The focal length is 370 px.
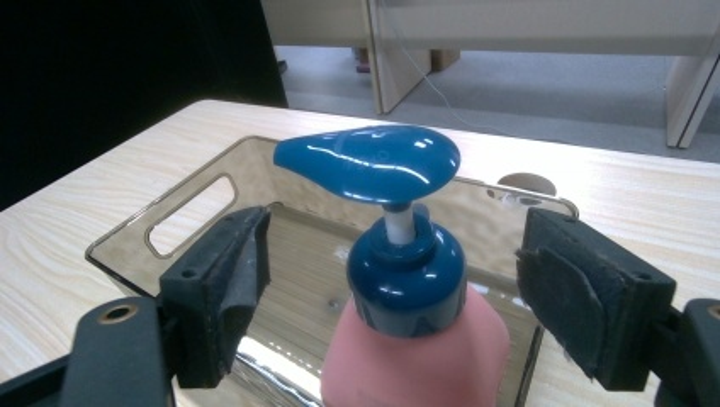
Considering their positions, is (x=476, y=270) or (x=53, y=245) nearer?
(x=476, y=270)

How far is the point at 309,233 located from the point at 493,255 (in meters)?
0.154

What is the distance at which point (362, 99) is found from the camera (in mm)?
2036

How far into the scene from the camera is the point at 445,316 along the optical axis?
0.111 metres

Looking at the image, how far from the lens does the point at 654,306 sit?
6.3 centimetres

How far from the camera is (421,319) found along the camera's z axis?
0.108m

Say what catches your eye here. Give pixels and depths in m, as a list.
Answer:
- pink pump bottle (416, 348): 0.114 m

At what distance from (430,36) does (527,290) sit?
5.294ft

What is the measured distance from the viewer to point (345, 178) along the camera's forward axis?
8.8cm

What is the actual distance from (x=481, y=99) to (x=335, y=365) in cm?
185.7

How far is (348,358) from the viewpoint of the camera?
0.427 ft

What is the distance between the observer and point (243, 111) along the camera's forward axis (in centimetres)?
56.4

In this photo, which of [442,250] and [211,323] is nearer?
[211,323]

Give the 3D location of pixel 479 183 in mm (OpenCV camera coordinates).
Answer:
(74, -12, 229)

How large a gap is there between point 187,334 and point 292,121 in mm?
466

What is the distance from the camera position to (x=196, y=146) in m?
0.496

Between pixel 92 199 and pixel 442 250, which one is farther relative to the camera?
pixel 92 199

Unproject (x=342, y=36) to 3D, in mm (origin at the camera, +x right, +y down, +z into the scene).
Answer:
(-80, -776, 1711)
